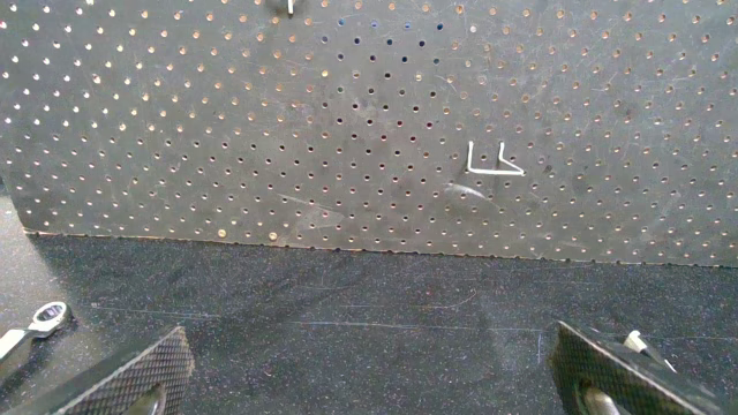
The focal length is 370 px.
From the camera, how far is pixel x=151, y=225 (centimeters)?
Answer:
38.2 cm
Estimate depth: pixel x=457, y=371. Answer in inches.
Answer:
10.5 in
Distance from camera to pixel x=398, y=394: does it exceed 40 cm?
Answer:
no
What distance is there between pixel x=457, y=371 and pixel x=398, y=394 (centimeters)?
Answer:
4.8 cm
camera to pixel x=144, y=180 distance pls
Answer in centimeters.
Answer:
36.0 cm
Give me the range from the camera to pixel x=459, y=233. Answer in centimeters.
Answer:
37.2 cm
